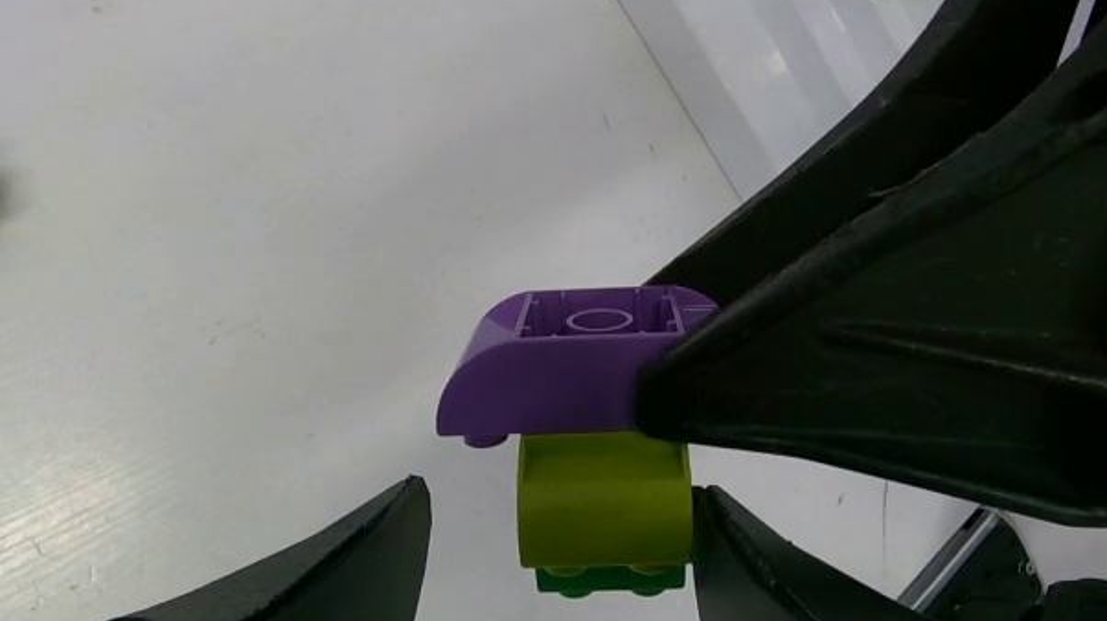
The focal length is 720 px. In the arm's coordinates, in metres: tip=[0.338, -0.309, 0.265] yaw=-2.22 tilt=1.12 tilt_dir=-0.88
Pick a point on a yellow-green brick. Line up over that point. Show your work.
Yellow-green brick: pixel (604, 496)
Spot straight below the gripper: (557, 494)
Offset right in the picture: about 0.001 m
Offset up in the picture: about -0.002 m
Picture right, in the arm's axes = (cos(yaw), sin(yaw)) = (cos(-2.22), sin(-2.22)) = (-0.605, -0.797)
Picture up, in the arm's axes = (-sin(yaw), cos(yaw)) = (0.797, -0.605)
Move = offset right * picture right + offset up * picture up = 0.001 * (-0.605, -0.797) + (-0.002) * (0.797, -0.605) = (-0.002, 0.000) m
New position = tip + move = (0.338, -0.309) + (-0.002, 0.000) = (0.336, -0.309) m
Distance to move = sqrt((-0.002)^2 + 0.000^2) = 0.002 m
Lined up already (within 0.02 m)? 0.002 < 0.02, so yes
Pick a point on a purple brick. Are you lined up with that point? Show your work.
Purple brick: pixel (552, 359)
Spot straight below the gripper: (557, 494)
Offset right in the picture: about -0.011 m
Offset up in the picture: about 0.022 m
Picture right, in the arm's axes = (cos(yaw), sin(yaw)) = (cos(-2.22), sin(-2.22)) = (-0.605, -0.797)
Picture up, in the arm's axes = (-sin(yaw), cos(yaw)) = (0.797, -0.605)
Move = offset right * picture right + offset up * picture up = -0.011 * (-0.605, -0.797) + 0.022 * (0.797, -0.605) = (0.024, -0.005) m
New position = tip + move = (0.338, -0.309) + (0.024, -0.005) = (0.362, -0.314) m
Distance to move = sqrt(0.024^2 + (-0.005)^2) = 0.025 m
Lined up (within 0.02 m)? 0.025 >= 0.02, so no
